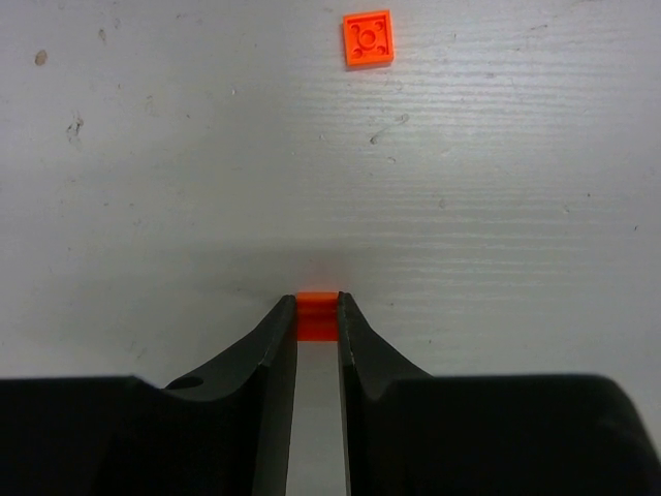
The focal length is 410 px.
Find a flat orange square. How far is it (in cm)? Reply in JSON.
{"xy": [368, 37], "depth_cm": 13.8}
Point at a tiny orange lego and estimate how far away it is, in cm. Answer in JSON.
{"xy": [317, 315], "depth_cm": 15.0}
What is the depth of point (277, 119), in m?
0.145
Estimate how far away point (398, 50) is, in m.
0.141
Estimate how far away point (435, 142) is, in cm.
14.4
